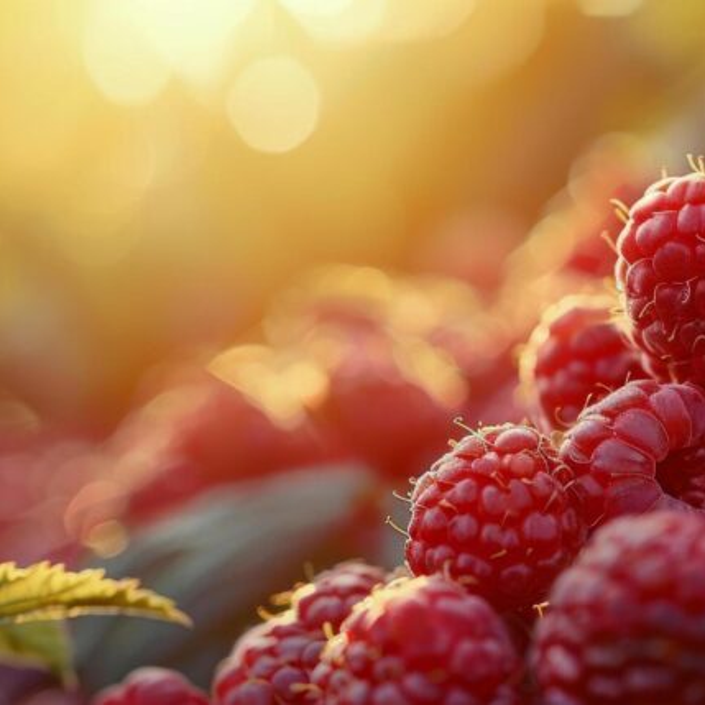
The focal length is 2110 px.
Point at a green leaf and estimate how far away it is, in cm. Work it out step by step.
Position in the image: (235, 562)
Endpoints: (79, 656), (377, 482)
Apparent span = sqrt((377 - 79)**2 + (656 - 482)**2) = 345 px
Physical span ~ 4.0 cm
Distance from the camera = focal length * physical span / apparent span = 2110 * 4.0 / 345 = 24.5 cm
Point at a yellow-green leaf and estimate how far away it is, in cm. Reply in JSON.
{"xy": [12, 603], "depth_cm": 19.8}
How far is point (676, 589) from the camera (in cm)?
15.6
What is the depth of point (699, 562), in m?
0.16
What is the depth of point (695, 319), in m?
0.18
